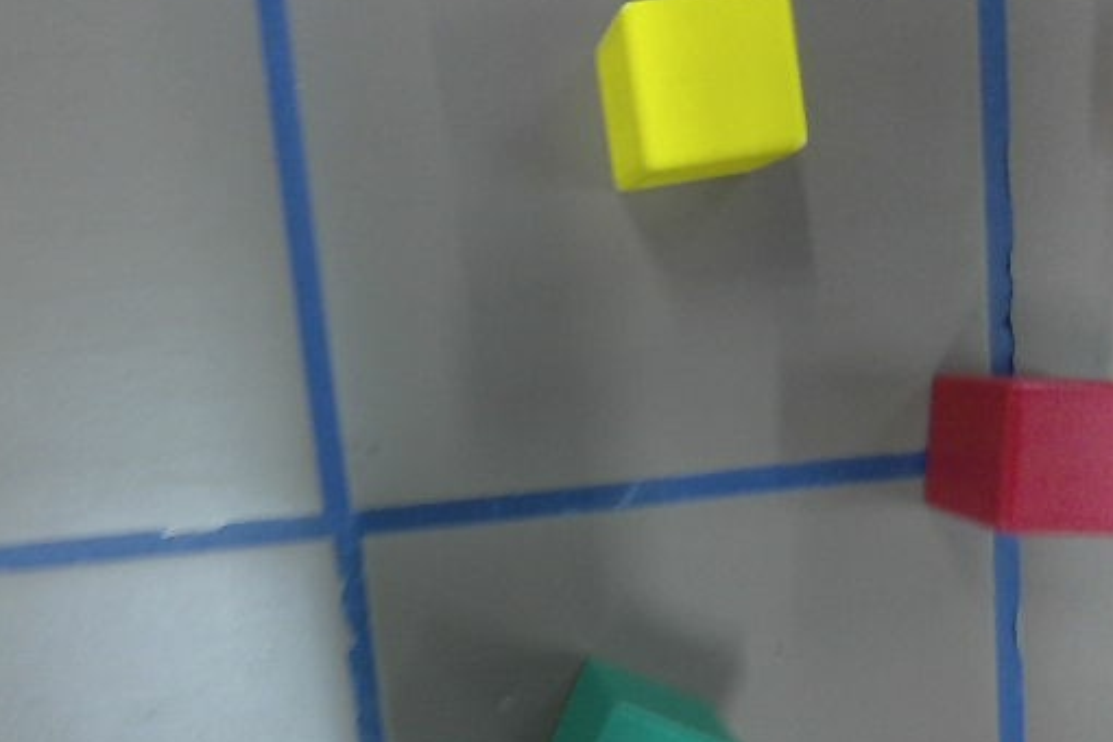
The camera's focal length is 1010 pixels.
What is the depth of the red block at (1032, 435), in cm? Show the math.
True size ≈ 4.7 cm
Endpoints: (1029, 532), (1034, 381)
Size in pixels = √((1034 − 1029)² + (532 − 381)²) = 151 px
Distance from the camera = focal length × true size ÷ size in pixels = 1010 × 4.7 ÷ 151 = 31.4 cm
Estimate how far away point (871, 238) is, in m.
0.352
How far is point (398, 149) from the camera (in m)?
0.341
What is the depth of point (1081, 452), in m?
0.314
